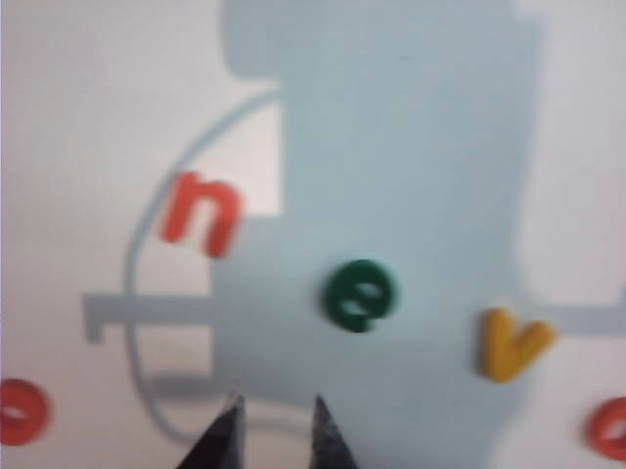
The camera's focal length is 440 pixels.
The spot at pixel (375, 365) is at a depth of sixteen centimetres.
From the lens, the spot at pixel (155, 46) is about thirteen centimetres away.
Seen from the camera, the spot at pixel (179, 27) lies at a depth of thirteen centimetres.
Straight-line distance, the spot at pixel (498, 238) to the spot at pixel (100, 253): thirteen centimetres.
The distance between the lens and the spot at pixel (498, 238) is fourteen centimetres.
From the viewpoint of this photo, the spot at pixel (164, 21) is thirteen centimetres away.
